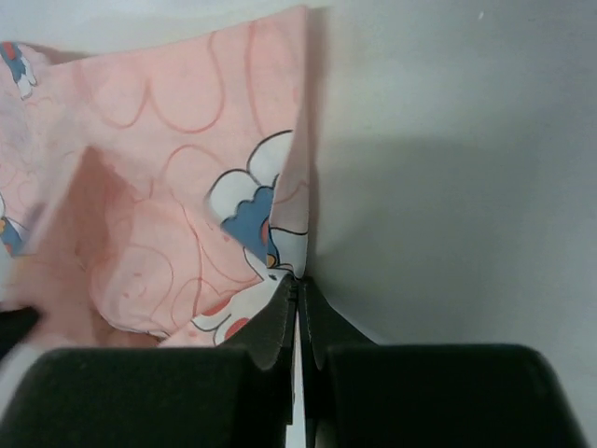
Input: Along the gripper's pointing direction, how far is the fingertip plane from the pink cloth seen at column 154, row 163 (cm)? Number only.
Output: 5.2
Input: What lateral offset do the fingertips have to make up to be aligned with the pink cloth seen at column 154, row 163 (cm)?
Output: left: 6.6
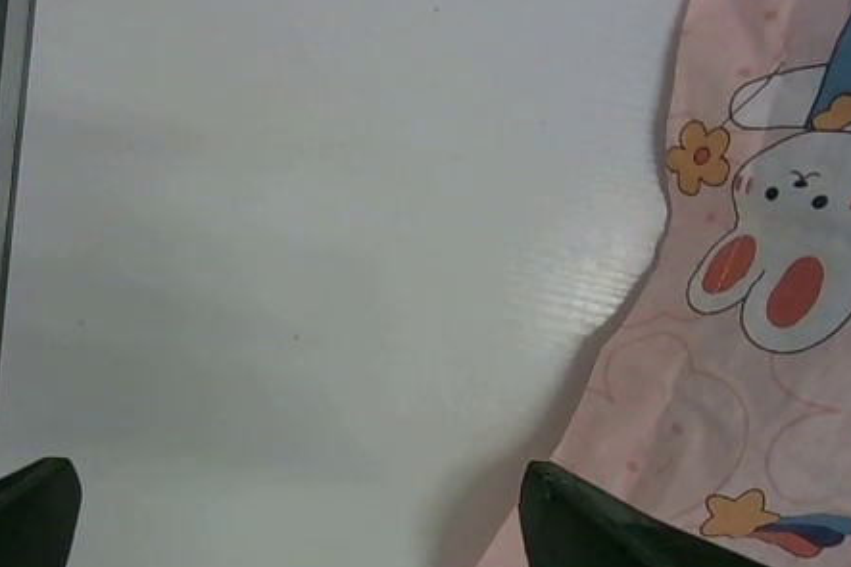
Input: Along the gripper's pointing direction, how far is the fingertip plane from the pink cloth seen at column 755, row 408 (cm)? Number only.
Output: 9.3
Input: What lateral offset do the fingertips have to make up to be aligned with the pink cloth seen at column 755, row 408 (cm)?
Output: right: 17.1
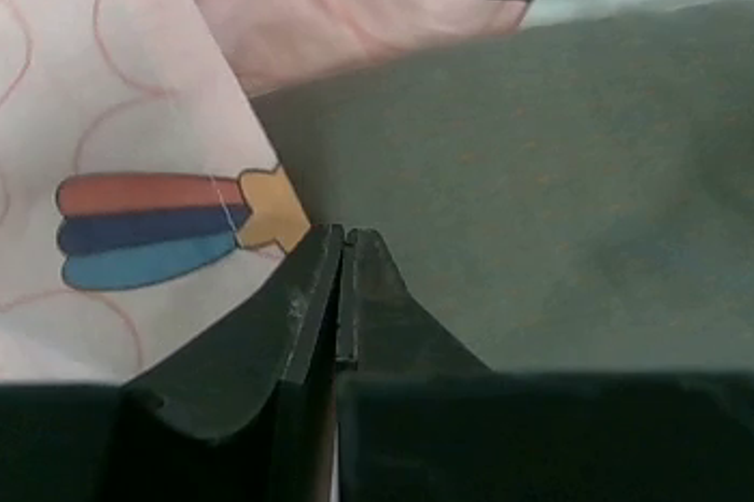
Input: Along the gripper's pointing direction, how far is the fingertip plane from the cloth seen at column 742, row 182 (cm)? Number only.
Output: 3.4
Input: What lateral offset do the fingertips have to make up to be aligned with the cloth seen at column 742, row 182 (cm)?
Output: right: 9.0
